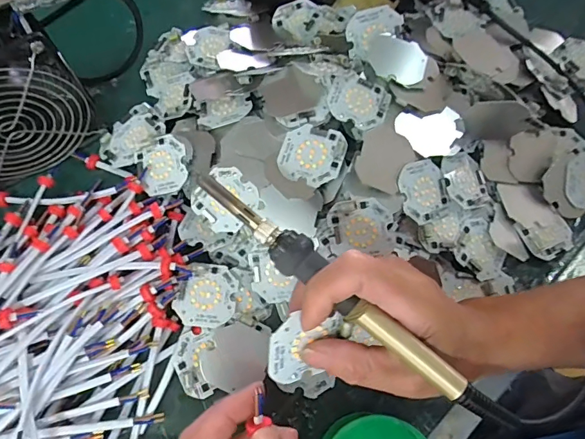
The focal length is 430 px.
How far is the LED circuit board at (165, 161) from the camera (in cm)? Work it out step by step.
Edge pixels: (165, 134), (165, 195)
Actual size: about 4.9 cm
Size in the image = 195 - 134 = 61 px
Distance = focal length * actual size / size in the image = 430 * 4.9 / 61 = 34.5 cm
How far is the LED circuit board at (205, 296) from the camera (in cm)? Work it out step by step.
Edge pixels: (171, 304), (236, 304)
Actual size: about 4.9 cm
Size in the image = 236 - 171 = 65 px
Distance = focal length * actual size / size in the image = 430 * 4.9 / 65 = 32.4 cm
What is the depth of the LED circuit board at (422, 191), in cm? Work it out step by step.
Edge pixels: (415, 161), (429, 221)
Actual size: about 4.7 cm
Size in the image = sqrt((429 - 415)^2 + (221 - 161)^2) = 62 px
Distance = focal length * actual size / size in the image = 430 * 4.7 / 62 = 32.6 cm
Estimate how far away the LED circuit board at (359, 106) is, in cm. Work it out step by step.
Edge pixels: (328, 89), (386, 115)
Actual size: about 4.9 cm
Size in the image = sqrt((386 - 328)^2 + (115 - 89)^2) = 64 px
Distance = focal length * actual size / size in the image = 430 * 4.9 / 64 = 32.9 cm
